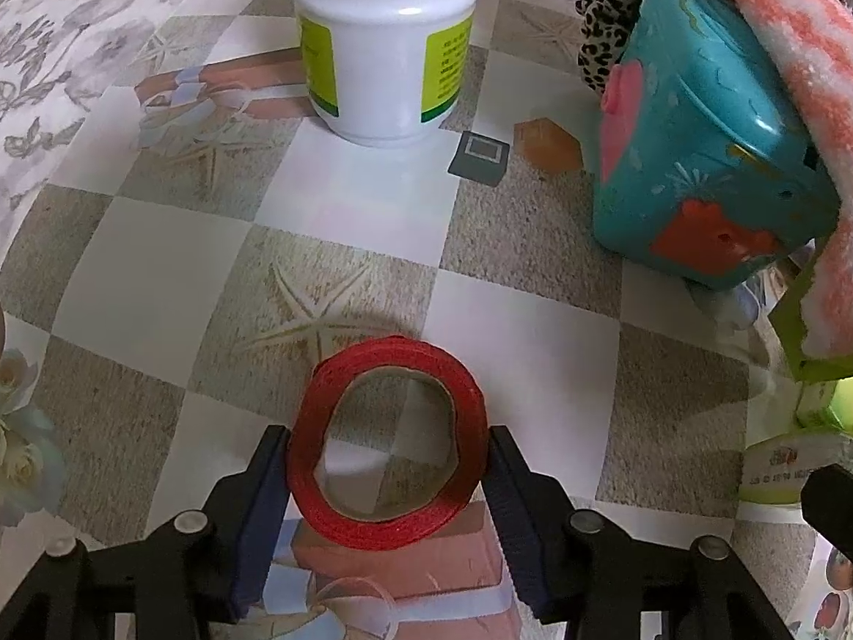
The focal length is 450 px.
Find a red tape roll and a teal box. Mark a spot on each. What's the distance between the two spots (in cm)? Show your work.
Red tape roll: pixel (342, 368), depth: about 11.6 cm
Teal box: pixel (713, 183), depth: about 9.2 cm
Offset across the image: about 11.0 cm
Depth offset = 11.6 - 9.2 = 2.4 cm
Straight-line distance = sqrt(offset across the image^2 + depth offset^2) = sqrt(11.0^2 + 2.4^2) = 11.3 cm
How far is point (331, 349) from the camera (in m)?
0.137
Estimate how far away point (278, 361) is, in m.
0.136
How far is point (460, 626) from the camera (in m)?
0.111
